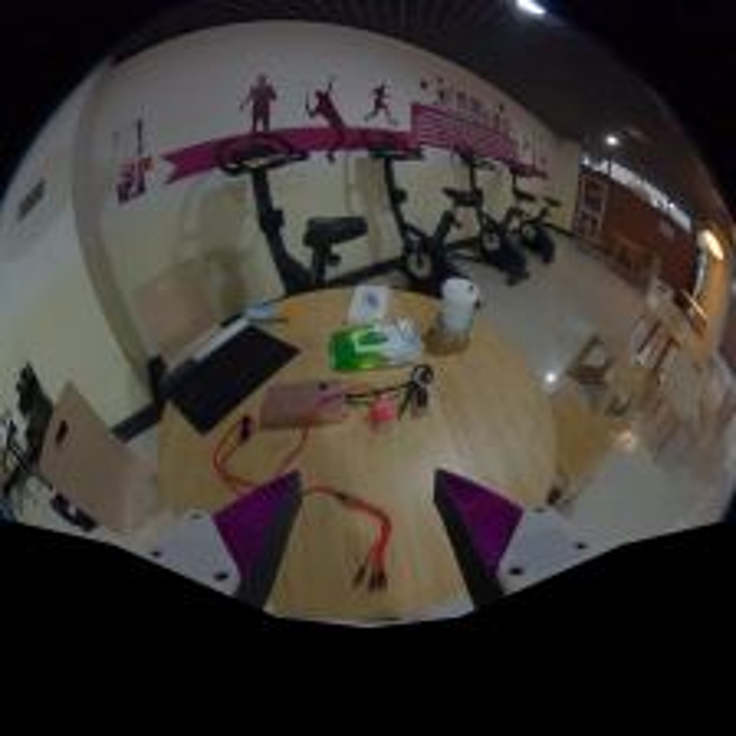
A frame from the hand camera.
### I need to know: is the surface at 517,248 nearer the camera than the surface at 409,330 is?
no

### Guess how far the surface at 202,412 is from the lens. Report lengths in millimeters. Roughly is fine. Don't use digits.
five hundred forty-three millimetres

### What's the distance to the surface at 307,583 from the camera position in millimeters? Roughly is fine. Don't use digits.
three hundred twenty-two millimetres

### Does the surface at 225,363 lie beyond 400 millimetres of the camera?
yes

### Would you say the surface at 333,507 or the surface at 369,294 is farther from the camera?
the surface at 369,294

### How far does the surface at 333,507 sit from the surface at 517,248 in millimeters? Roughly is fine. Don't use digits.
three thousand two hundred seventy-eight millimetres

